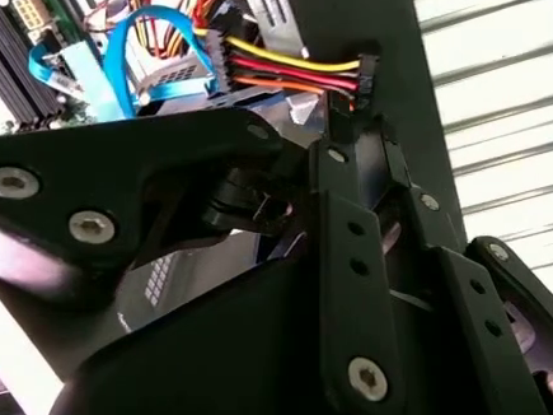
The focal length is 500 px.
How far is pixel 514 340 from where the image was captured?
0.085 m

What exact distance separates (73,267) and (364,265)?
45 millimetres

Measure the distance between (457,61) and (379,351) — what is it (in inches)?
12.10

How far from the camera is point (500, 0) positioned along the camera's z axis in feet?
0.999

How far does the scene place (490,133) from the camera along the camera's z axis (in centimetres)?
36.2

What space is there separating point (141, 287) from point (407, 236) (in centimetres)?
20.2

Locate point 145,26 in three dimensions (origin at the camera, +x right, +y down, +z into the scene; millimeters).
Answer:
(-67, -94, 259)

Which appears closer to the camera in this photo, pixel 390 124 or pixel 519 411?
pixel 519 411

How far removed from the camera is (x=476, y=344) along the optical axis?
7.9 centimetres

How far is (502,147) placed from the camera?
1.207ft

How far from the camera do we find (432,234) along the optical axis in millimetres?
112

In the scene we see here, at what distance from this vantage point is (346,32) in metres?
0.153

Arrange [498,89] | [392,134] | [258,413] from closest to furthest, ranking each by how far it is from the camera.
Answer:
[258,413] < [392,134] < [498,89]

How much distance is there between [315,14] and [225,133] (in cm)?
6.6

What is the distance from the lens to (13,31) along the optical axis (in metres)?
0.313

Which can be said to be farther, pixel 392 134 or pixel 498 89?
pixel 498 89

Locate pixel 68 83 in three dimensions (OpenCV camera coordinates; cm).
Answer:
(-11.6, -7.0, 28.6)

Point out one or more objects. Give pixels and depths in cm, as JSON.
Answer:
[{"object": "black power connector", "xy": [364, 74], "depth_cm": 14.7}]
